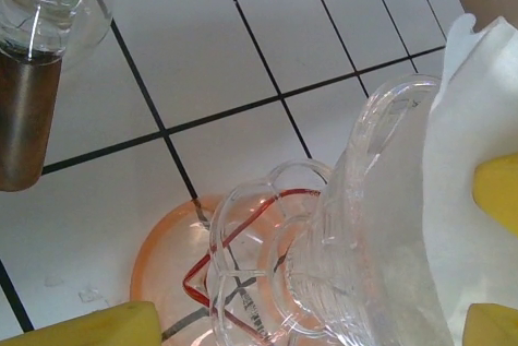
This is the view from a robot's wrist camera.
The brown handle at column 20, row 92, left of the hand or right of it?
Left.
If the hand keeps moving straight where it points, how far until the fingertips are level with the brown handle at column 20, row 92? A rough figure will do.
7 cm.
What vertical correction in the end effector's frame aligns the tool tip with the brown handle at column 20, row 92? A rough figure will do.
3 cm up.
